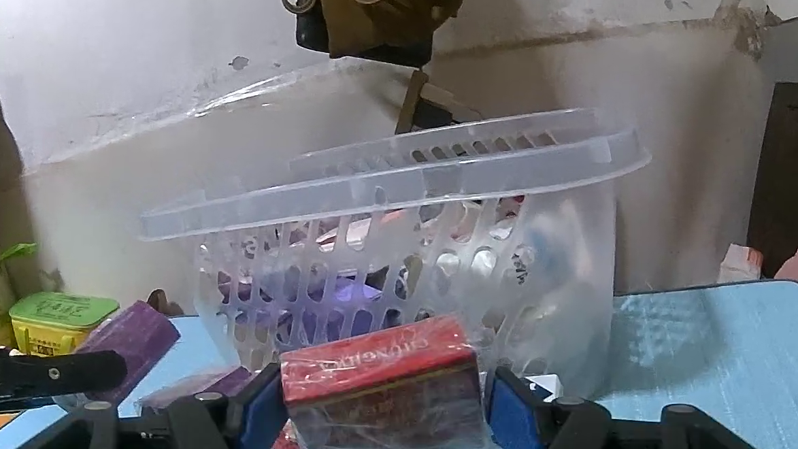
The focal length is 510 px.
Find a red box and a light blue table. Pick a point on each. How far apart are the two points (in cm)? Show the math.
Red box: at (387, 380), depth ≈ 12.0 cm
Light blue table: at (735, 380), depth ≈ 20.3 cm
Difference across the image ≈ 17.5 cm
Depth difference = 20.3 - 12.0 = 8.3 cm
Distance = √(difference across the image² + depth difference²) = √(17.5² + 8.3²) = 19.4 cm
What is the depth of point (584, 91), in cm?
94.3
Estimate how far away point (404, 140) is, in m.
0.39
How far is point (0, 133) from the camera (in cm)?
97.2
